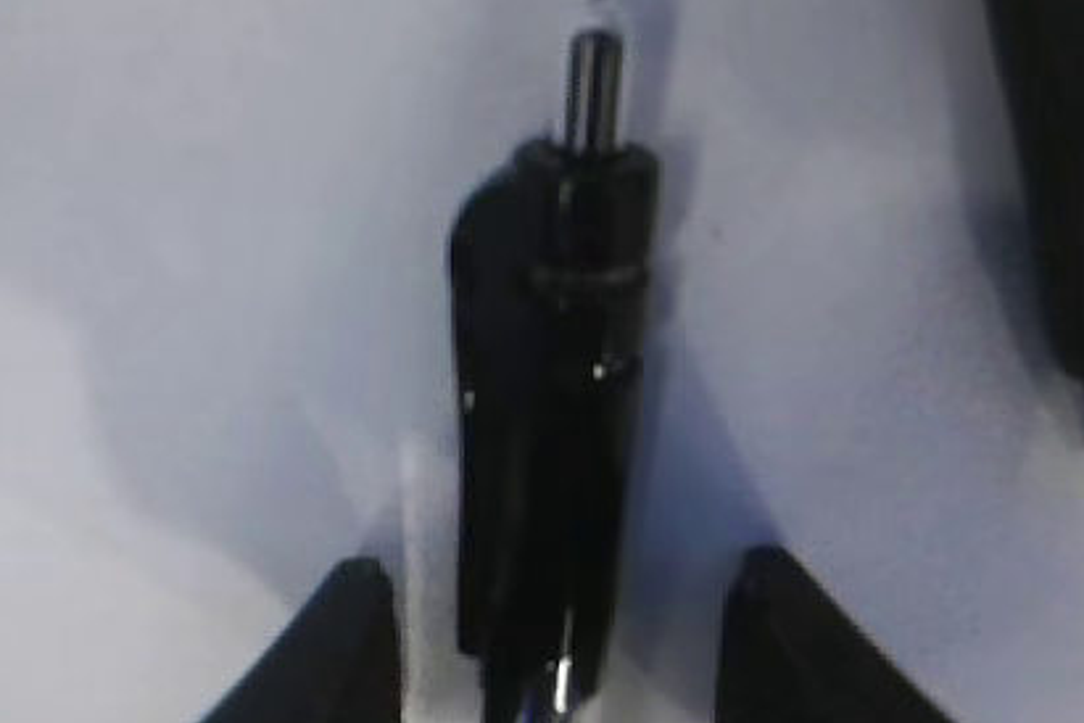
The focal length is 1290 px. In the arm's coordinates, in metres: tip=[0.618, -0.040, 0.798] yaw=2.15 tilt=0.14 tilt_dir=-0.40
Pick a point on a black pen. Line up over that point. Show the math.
Black pen: at (555, 534)
Going straight down, the gripper lands at: (551, 593)
Gap right in the image ≈ 0.002 m
Gap up in the image ≈ 0.013 m
Image right, in the arm's axes = (cos(yaw), sin(yaw)) = (cos(2.15), sin(2.15)) = (-0.547, 0.837)
Image up, in the arm's axes = (-sin(yaw), cos(yaw)) = (-0.837, -0.547)
Move = gap right * image right + gap up * image up = 0.002 * (-0.547, 0.837) + 0.013 * (-0.837, -0.547) = (-0.012, -0.005) m
New position = tip + move = (0.618, -0.040) + (-0.012, -0.005) = (0.606, -0.045) m
Length of the move = sqrt((-0.012)^2 + (-0.005)^2) = 0.013 m
Lined up to begin with (within 0.02 m)? 0.013 < 0.02, so yes
